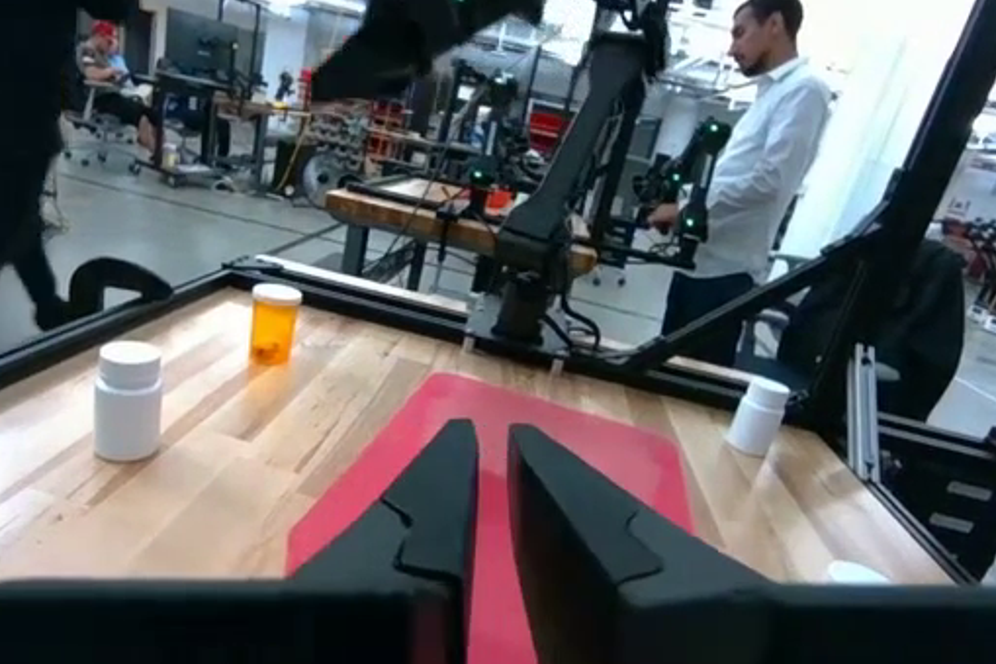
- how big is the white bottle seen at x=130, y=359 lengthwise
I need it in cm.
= 7.8
